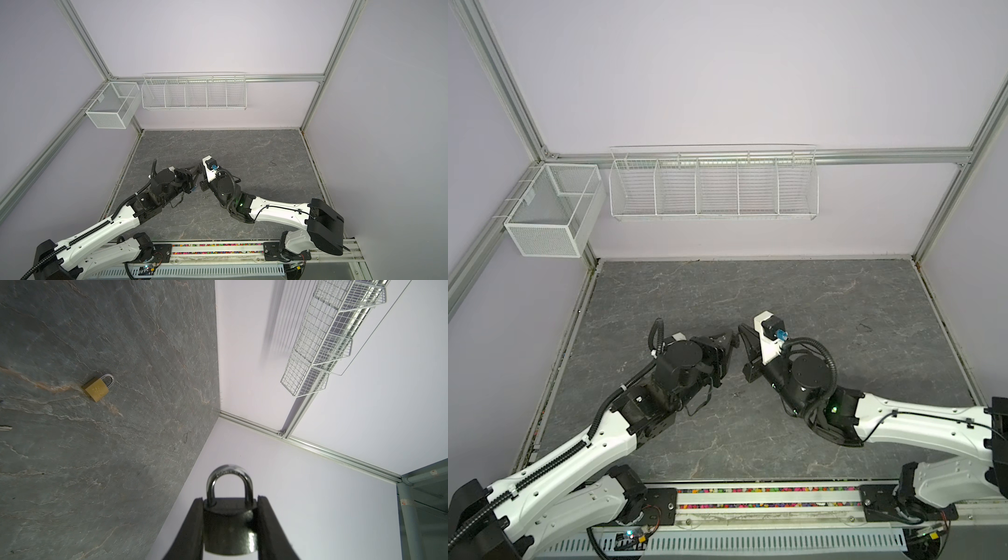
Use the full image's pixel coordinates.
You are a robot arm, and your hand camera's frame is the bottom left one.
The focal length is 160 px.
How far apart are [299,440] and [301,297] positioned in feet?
2.07

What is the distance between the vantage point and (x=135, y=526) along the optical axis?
43.7 cm

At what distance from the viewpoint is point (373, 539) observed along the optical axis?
25.87 inches

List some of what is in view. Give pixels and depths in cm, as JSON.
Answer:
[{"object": "grey table", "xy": [72, 474], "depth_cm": 23.5}]

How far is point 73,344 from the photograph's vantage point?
189 mm

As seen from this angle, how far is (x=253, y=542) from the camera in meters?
0.07

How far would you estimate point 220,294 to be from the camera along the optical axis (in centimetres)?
48.3

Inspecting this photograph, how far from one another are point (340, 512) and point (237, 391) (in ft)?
2.28

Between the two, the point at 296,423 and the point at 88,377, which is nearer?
the point at 88,377

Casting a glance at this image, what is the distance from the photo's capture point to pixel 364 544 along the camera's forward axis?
648 millimetres

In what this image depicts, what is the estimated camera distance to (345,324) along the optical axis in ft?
1.32

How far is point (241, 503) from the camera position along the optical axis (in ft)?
0.28

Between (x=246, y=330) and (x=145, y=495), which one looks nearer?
(x=145, y=495)

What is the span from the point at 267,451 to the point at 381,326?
0.63 metres

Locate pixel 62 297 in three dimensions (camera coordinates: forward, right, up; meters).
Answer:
(0.168, -0.177, 0.121)

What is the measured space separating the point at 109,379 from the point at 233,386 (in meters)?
0.57

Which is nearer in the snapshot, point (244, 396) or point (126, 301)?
point (126, 301)

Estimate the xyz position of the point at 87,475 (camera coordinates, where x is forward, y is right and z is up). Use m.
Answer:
(0.257, -0.228, -0.088)
